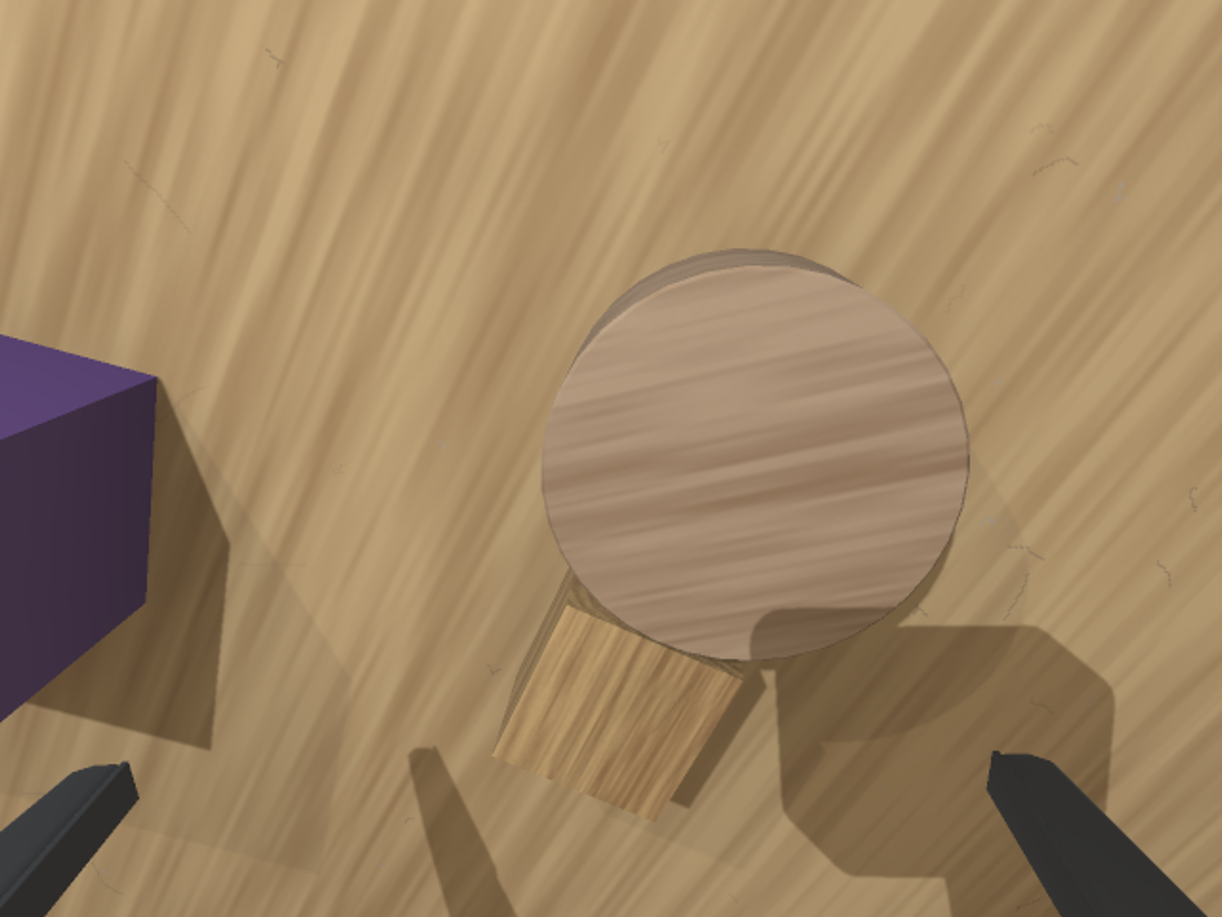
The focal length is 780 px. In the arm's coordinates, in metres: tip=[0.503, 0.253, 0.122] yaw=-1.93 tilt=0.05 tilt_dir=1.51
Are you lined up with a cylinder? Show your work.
Cylinder: at (753, 457)
Going straight down, the gripper lands at: (599, 539)
Error right in the image ≈ 0.024 m
Error up in the image ≈ 0.024 m
Image right, in the arm's axes = (cos(yaw), sin(yaw)) = (cos(-1.93), sin(-1.93)) = (-0.352, -0.936)
Image up, in the arm's axes = (-sin(yaw), cos(yaw)) = (0.936, -0.352)
Move = error right · image right + error up · image up = 0.024 · (-0.352, -0.936) + 0.024 · (0.936, -0.352) = (0.014, -0.031) m
Target = tip + move = (0.503, 0.253) + (0.014, -0.031) = (0.517, 0.222) m
Distance to move = √(0.014² + (-0.031)²) = 0.034 m
Lined up (within 0.02 m)? 0.034 ≥ 0.02, so no
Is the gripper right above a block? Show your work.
Block: at (611, 705)
Going straight down, the gripper lands at: (599, 539)
Error right in the image ≈ 0.004 m
Error up in the image ≈ -0.018 m
Image right, in the arm's axes = (cos(yaw), sin(yaw)) = (cos(-1.93), sin(-1.93)) = (-0.352, -0.936)
Image up, in the arm's axes = (-sin(yaw), cos(yaw)) = (0.936, -0.352)
Move = error right · image right + error up · image up = 0.004 · (-0.352, -0.936) + (-0.018) · (0.936, -0.352) = (-0.018, 0.003) m
Target = tip + move = (0.503, 0.253) + (-0.018, 0.003) = (0.485, 0.256) m
Distance to move = √((-0.018)² + 0.003²) = 0.018 m
Lined up (within 0.02 m)? 0.018 < 0.02, so yes
